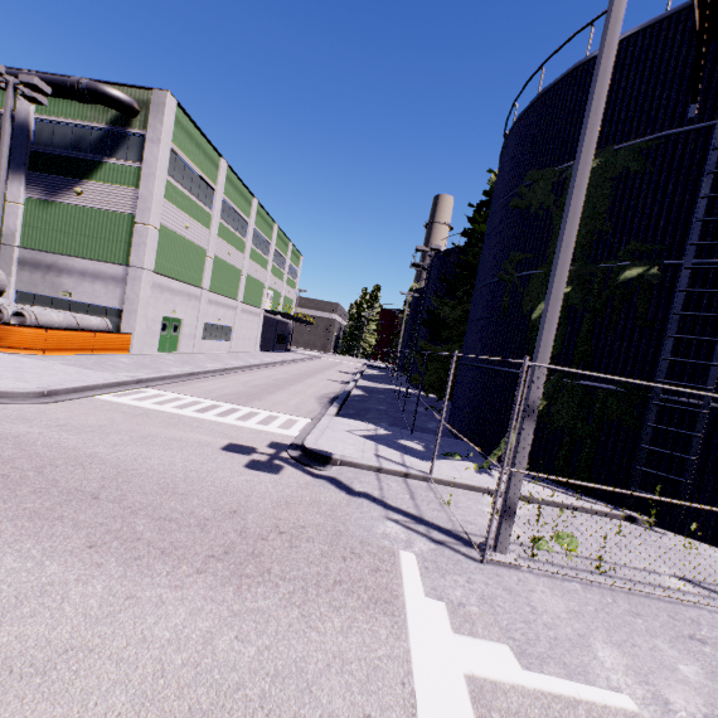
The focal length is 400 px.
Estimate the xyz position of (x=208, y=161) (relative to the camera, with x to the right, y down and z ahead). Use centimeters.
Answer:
(-1085, -1408, 2931)

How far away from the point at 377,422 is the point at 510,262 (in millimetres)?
7745

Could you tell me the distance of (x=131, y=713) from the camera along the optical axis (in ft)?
9.43

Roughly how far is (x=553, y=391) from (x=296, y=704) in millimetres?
9891

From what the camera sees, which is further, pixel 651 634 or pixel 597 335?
pixel 597 335

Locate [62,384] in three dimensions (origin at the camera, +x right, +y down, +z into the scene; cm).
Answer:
(-894, 80, 1188)

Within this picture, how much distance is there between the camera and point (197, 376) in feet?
66.0

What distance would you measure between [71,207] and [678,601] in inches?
1208

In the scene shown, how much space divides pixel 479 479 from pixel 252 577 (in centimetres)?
677

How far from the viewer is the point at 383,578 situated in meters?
5.30

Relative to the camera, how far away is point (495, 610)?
503cm

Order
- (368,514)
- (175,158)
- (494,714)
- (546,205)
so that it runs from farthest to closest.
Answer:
1. (175,158)
2. (546,205)
3. (368,514)
4. (494,714)

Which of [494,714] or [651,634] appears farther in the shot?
[651,634]

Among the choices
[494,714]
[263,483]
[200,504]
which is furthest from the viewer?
[263,483]

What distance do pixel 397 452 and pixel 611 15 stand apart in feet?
30.9

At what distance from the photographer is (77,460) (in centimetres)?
729

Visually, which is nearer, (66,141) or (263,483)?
(263,483)

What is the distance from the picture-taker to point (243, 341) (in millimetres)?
43334

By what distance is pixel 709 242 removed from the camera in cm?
895

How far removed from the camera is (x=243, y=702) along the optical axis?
3.14 metres

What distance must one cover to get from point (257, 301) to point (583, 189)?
4256cm

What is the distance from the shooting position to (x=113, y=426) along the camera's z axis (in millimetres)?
9719

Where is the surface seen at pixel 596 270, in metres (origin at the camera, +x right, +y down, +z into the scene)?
(6.16, -2.28, 10.76)
